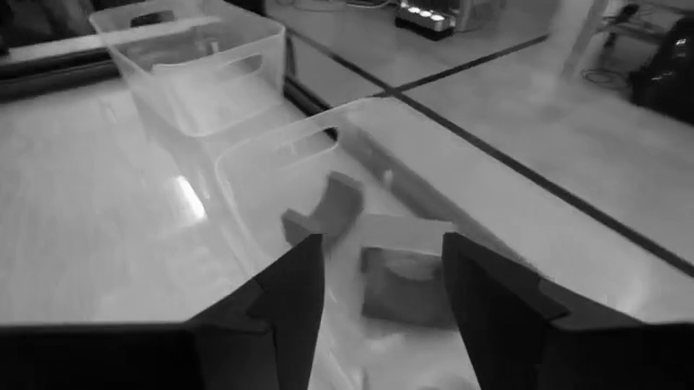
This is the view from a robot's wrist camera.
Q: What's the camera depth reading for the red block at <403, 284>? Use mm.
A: 208 millimetres
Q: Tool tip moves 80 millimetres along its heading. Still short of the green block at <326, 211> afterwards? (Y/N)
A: Y
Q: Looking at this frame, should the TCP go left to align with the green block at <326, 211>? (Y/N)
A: Y
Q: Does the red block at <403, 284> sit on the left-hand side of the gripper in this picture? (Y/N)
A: N
